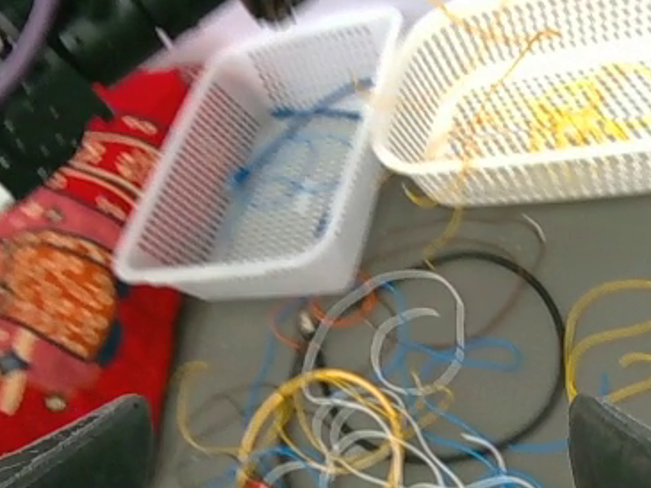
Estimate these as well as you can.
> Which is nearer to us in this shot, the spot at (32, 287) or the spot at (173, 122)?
The spot at (32, 287).
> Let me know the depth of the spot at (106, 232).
75.0 centimetres.
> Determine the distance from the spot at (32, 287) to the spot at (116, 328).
9.2 centimetres.
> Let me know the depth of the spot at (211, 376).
72.3 centimetres.
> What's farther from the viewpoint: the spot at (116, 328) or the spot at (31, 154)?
The spot at (116, 328).
